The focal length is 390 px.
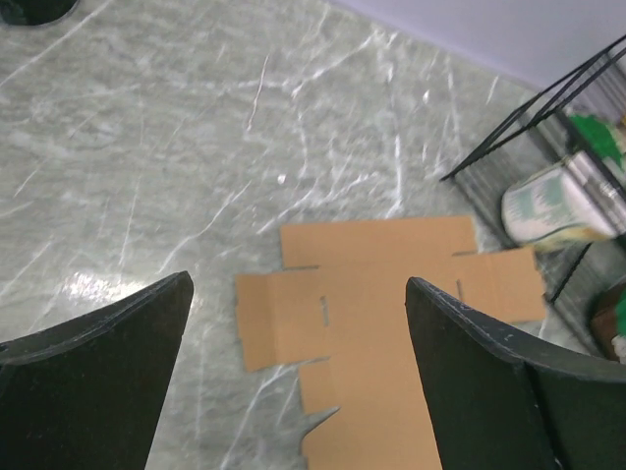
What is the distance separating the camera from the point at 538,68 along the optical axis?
1.933 feet

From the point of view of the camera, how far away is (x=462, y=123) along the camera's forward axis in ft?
1.764

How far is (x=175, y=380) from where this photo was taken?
13.38 inches

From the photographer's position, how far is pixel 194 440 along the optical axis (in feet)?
1.091

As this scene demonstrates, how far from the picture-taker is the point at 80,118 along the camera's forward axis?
37.0 centimetres

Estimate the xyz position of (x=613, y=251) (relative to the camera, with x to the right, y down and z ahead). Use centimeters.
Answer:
(45.3, 2.4, 57.3)

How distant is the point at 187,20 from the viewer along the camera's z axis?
437 mm

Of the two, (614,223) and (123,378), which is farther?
(614,223)

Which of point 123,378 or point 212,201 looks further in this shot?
point 212,201

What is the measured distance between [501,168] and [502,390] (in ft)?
1.744

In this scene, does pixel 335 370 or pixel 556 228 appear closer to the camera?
pixel 335 370

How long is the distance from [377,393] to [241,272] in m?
0.189

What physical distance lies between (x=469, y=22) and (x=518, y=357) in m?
0.585

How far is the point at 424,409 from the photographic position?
410 mm

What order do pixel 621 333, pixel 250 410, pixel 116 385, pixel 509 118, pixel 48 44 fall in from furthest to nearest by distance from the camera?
pixel 509 118 → pixel 621 333 → pixel 48 44 → pixel 250 410 → pixel 116 385

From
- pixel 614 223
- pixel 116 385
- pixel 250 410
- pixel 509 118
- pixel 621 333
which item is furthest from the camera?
pixel 509 118

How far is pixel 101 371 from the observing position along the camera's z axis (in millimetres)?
87

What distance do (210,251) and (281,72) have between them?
0.235 m

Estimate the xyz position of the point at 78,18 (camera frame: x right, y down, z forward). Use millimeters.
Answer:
(-244, -225, 395)

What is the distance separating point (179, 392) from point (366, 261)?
0.230 meters

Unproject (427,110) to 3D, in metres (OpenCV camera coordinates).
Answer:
(0.156, -0.169, 0.522)

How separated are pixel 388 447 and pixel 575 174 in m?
0.354

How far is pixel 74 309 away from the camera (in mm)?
328
